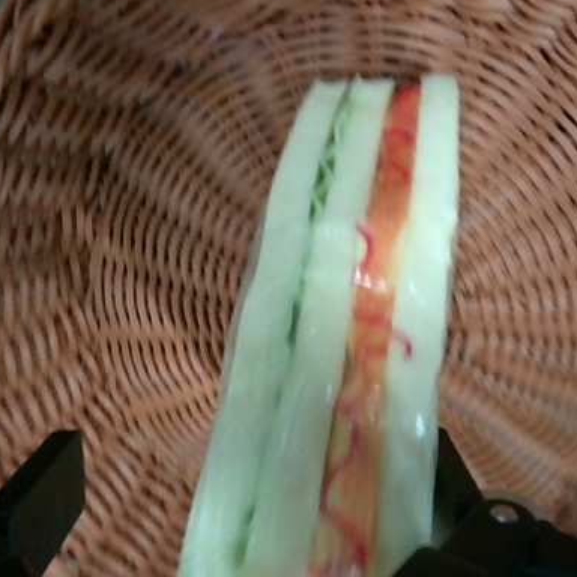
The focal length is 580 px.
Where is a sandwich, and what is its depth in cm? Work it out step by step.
Position in the image: (343, 352)
Endpoints: (236, 319), (444, 336)
Span in the image = sqrt((444 - 236)^2 + (336 - 319)^2) = 209 px
Real span ≈ 5.2 cm
Distance = focal length * real span / span in the image = 580 * 5.2 / 209 = 14.4 cm
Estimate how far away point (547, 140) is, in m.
0.196
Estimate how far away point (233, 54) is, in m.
0.204
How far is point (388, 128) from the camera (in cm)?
16.9
